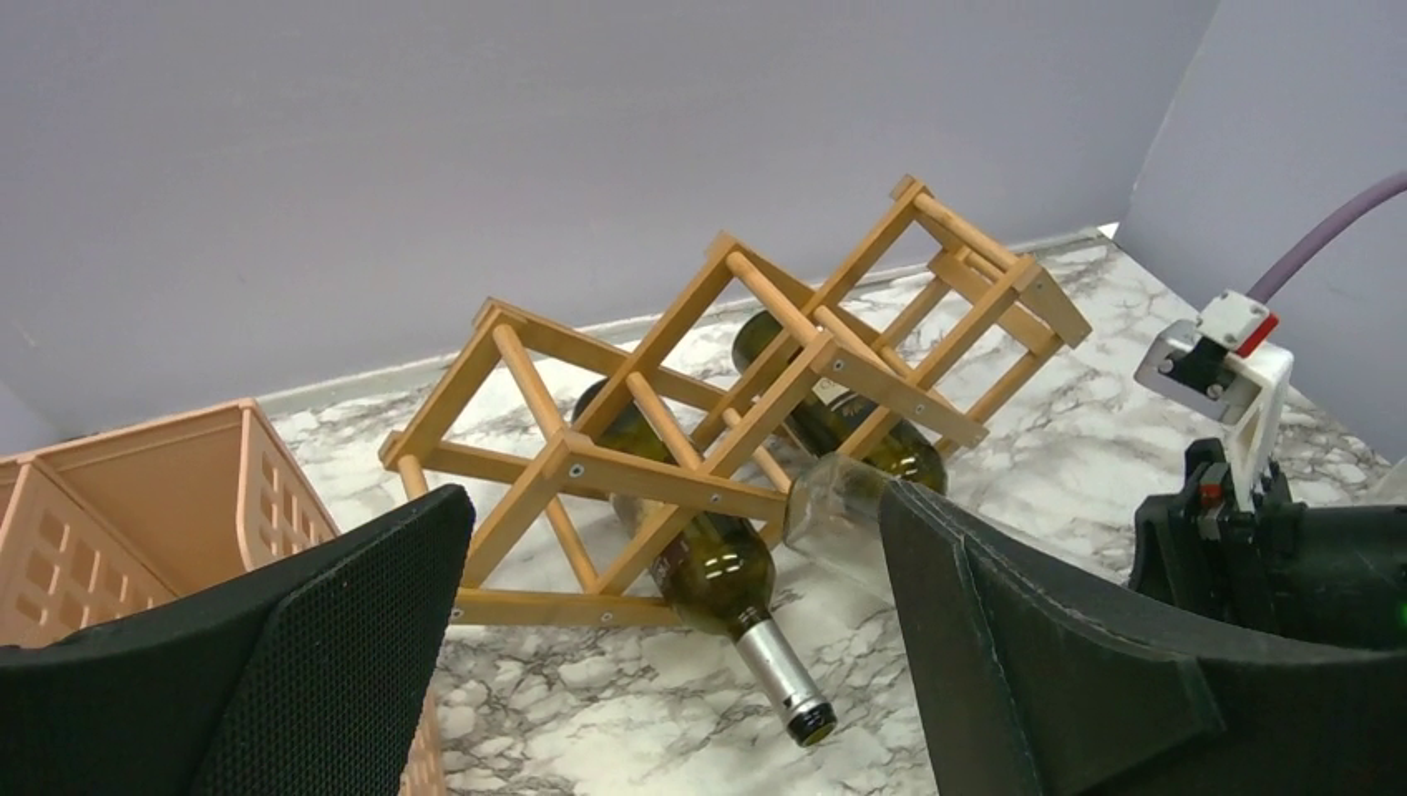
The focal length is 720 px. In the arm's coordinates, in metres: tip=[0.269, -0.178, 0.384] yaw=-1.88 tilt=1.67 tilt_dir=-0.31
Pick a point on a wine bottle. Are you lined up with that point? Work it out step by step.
Wine bottle: pixel (715, 571)
Where the gripper would land, going straight down: below the image
Gap right in the image ≈ 0.017 m
Gap up in the image ≈ 0.151 m
Image right, in the arm's axes = (cos(yaw), sin(yaw)) = (cos(-1.88), sin(-1.88)) = (-0.304, -0.953)
Image up, in the arm's axes = (-sin(yaw), cos(yaw)) = (0.953, -0.304)
Move = gap right · image right + gap up · image up = 0.017 · (-0.304, -0.953) + 0.151 · (0.953, -0.304) = (0.139, -0.062) m
New position = tip + move = (0.269, -0.178) + (0.139, -0.062) = (0.408, -0.240) m
Length of the move = √(0.139² + (-0.062)²) = 0.152 m
Lined up (within 0.02 m)? 0.152 ≥ 0.02, so no
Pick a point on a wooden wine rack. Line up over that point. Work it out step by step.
Wooden wine rack: pixel (842, 349)
Where the gripper would land, going straight down: below the image
Gap right in the image ≈ 0.081 m
Gap up in the image ≈ 0.200 m
Image right, in the arm's axes = (cos(yaw), sin(yaw)) = (cos(-1.88), sin(-1.88)) = (-0.304, -0.953)
Image up, in the arm's axes = (-sin(yaw), cos(yaw)) = (0.953, -0.304)
Move = gap right · image right + gap up · image up = 0.081 · (-0.304, -0.953) + 0.200 · (0.953, -0.304) = (0.166, -0.138) m
New position = tip + move = (0.269, -0.178) + (0.166, -0.138) = (0.435, -0.316) m
Length of the move = √(0.166² + (-0.138)²) = 0.216 m
Lined up to begin with (within 0.02 m)? 0.216 ≥ 0.02, so no
